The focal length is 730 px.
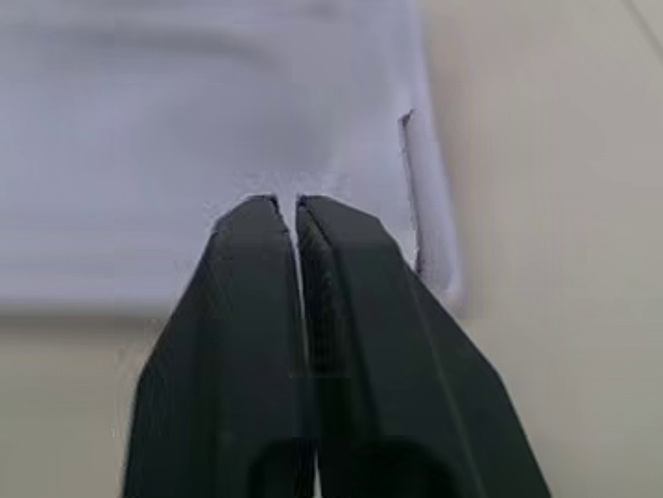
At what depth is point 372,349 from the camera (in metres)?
0.07

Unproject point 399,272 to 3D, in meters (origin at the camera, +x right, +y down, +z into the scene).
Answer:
(0.007, 0.002, 0.075)

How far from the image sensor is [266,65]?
0.20m

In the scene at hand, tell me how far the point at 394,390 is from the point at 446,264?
5.34 inches

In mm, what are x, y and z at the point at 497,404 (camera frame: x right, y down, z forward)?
(14, 13, 67)

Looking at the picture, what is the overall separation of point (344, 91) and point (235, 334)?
0.15 metres

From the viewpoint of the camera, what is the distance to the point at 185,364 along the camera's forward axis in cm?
6.6

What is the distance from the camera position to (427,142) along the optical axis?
210 mm

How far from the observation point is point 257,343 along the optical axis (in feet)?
0.22

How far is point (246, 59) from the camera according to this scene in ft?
0.66

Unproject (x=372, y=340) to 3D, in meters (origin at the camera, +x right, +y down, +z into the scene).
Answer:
(0.003, 0.008, 0.067)

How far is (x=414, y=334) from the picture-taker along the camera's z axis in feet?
0.23

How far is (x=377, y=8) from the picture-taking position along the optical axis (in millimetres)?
224

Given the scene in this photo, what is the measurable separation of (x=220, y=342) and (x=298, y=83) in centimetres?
14.8

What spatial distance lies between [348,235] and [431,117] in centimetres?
14.2

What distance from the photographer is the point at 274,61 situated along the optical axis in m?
0.20
